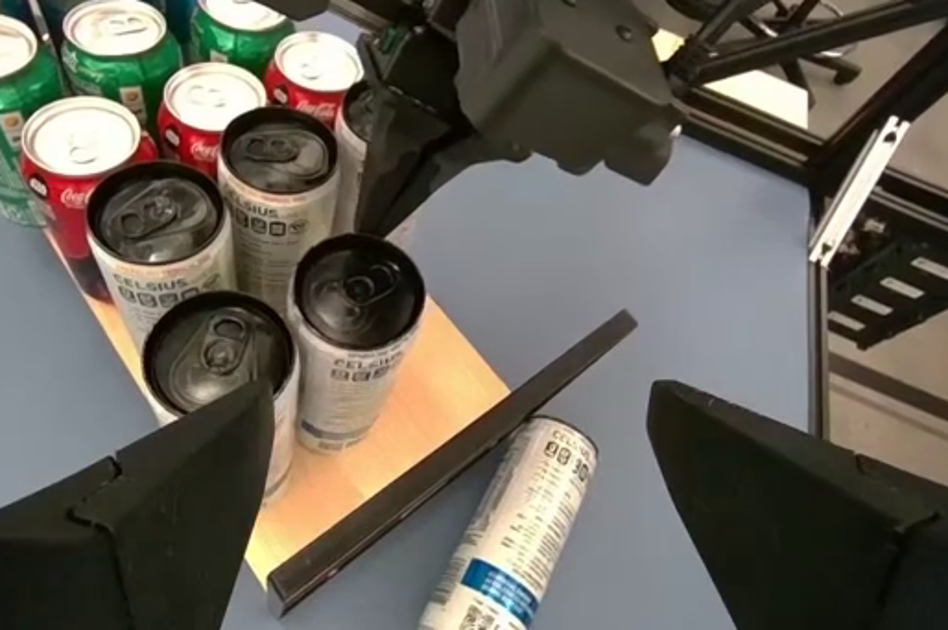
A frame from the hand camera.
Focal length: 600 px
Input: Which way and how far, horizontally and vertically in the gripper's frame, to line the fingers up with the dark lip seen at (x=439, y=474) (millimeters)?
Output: right by 2 / down by 87
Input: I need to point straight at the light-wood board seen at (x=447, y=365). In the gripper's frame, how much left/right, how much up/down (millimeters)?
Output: right by 16 / down by 128
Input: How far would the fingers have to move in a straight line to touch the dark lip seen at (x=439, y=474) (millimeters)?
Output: 132
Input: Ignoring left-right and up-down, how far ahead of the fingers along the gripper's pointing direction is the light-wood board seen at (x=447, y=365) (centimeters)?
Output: 28.2
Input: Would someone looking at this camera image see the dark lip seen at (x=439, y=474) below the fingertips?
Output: yes
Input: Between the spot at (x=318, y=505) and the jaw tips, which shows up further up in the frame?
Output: the jaw tips
